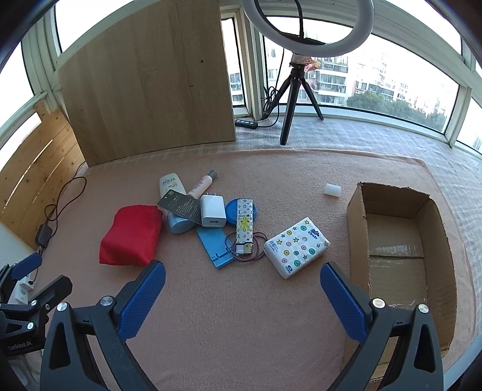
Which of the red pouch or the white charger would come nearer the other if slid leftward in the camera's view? the white charger
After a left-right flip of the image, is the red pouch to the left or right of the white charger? right
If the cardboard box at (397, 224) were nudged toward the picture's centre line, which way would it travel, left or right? left
